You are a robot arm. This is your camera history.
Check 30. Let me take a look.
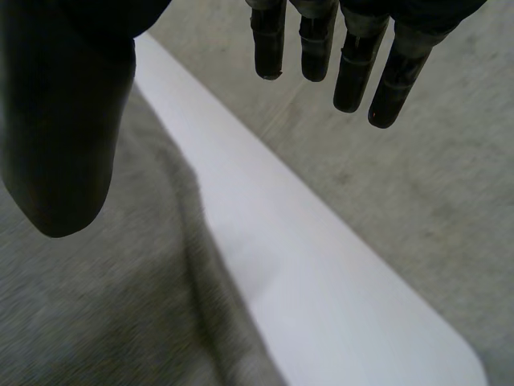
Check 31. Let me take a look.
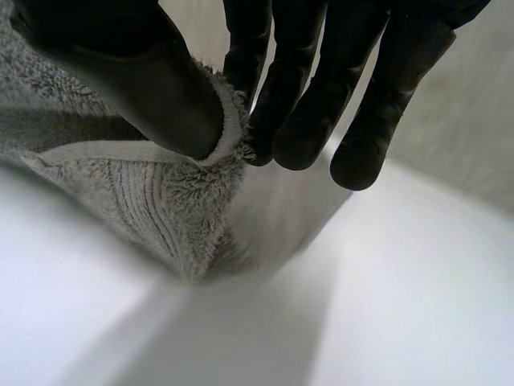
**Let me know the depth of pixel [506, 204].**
The depth is 58.7 cm.

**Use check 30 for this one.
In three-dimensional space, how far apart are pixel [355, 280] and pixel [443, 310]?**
Close to 24.7 cm.

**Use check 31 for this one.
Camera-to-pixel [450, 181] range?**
Pixel [450, 181] sits about 61.1 cm away.

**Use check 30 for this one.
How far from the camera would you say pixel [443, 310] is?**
It's about 64.9 cm away.

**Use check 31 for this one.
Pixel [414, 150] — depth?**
Estimated at 61.5 cm.

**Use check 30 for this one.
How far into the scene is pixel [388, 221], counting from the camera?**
Maybe 66.6 cm.

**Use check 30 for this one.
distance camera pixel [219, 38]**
About 76.3 cm from the camera.

